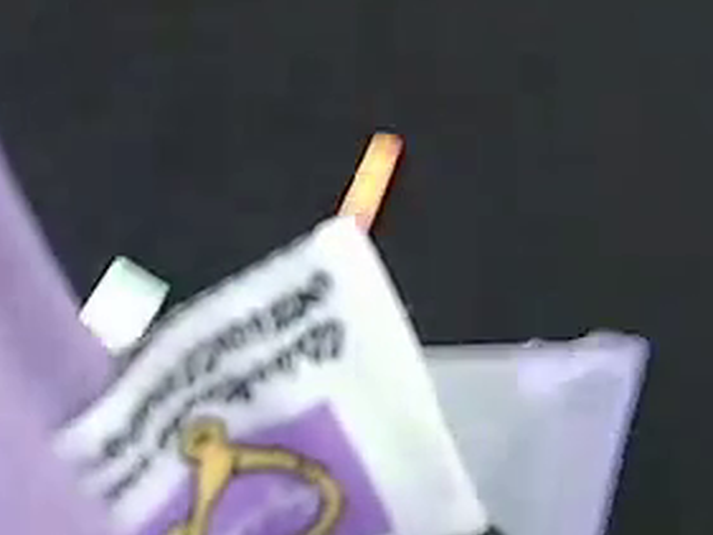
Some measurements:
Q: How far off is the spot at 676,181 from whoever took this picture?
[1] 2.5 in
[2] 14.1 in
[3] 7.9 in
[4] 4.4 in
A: [2]
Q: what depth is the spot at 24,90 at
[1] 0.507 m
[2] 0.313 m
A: [2]
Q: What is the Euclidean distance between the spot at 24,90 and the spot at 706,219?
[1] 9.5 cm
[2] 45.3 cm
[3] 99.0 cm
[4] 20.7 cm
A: [4]
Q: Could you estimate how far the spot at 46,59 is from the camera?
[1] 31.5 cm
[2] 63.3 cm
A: [1]
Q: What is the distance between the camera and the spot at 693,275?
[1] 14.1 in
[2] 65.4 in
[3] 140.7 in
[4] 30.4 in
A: [1]
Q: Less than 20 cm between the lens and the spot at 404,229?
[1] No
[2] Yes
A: [1]
